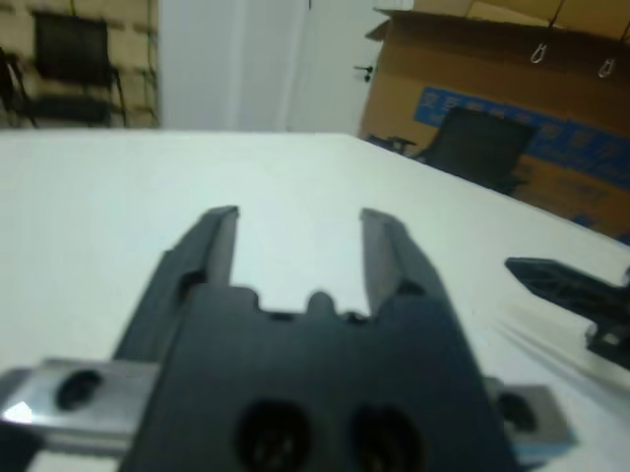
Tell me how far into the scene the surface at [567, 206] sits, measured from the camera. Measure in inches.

52.0 inches.

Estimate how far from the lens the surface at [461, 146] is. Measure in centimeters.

145.5 centimeters.

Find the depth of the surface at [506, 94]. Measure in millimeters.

1376 millimeters.

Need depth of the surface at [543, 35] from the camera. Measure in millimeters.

1233 millimeters.

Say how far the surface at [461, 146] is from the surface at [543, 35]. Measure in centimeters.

55.0 centimeters.

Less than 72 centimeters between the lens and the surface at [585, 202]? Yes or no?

No.

